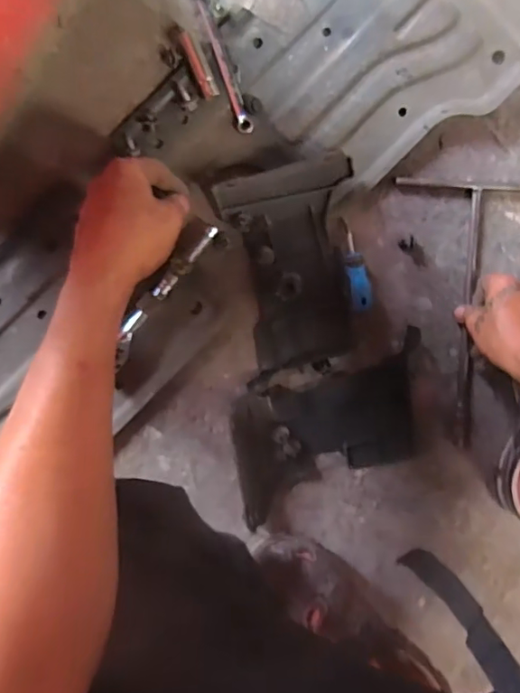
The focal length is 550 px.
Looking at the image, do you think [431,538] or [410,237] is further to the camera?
[431,538]

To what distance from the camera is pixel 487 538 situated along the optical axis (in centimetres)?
67.5

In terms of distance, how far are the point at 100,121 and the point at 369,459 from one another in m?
0.47

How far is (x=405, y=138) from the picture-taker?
55.6 centimetres

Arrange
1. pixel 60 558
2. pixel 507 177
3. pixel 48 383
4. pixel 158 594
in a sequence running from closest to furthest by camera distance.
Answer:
pixel 60 558
pixel 48 383
pixel 158 594
pixel 507 177

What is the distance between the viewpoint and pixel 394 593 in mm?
673

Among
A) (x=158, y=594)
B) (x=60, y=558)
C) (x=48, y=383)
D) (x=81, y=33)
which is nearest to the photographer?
(x=60, y=558)

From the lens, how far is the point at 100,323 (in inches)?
13.50

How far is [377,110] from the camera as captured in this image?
54.9 cm

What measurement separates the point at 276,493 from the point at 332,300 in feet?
0.73

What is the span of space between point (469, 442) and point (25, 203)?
549mm

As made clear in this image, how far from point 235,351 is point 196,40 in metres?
0.32

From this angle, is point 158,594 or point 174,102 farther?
point 174,102

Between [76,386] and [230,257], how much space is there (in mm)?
281

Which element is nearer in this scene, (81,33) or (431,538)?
(81,33)

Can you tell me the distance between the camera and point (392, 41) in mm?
535

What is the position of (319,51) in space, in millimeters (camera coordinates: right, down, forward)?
(61, -307, 541)

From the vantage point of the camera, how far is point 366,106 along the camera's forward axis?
547mm

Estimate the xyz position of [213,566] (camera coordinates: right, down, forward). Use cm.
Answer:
(-3.3, 15.6, 41.1)

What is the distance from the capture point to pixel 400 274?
59.9cm

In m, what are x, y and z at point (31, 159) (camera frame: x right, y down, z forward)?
(-0.225, -0.184, 0.529)

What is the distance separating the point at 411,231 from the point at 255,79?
0.760 feet

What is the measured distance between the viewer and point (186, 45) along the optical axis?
1.720 feet
